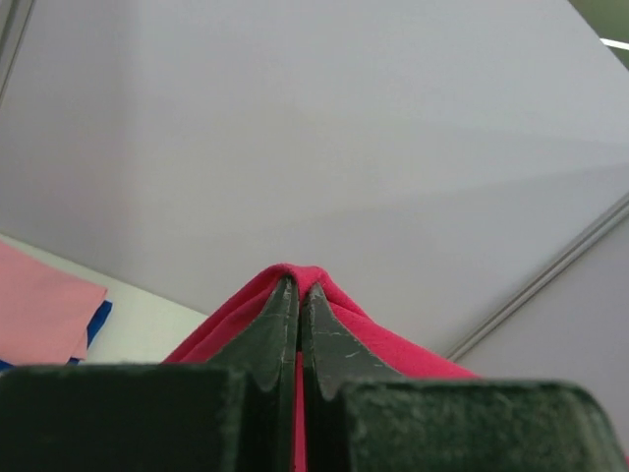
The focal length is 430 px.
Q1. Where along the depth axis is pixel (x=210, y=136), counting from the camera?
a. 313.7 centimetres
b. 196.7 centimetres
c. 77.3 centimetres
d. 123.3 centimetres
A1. c

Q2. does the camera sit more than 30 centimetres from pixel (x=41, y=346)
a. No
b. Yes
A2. b

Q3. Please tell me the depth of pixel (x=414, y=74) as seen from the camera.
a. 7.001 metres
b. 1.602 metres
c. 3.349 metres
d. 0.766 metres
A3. d

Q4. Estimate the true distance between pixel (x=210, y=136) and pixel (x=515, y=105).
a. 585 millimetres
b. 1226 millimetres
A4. a

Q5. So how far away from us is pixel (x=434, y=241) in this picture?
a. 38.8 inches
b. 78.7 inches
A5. a

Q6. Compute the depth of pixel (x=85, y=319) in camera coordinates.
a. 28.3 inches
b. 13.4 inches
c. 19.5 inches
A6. a

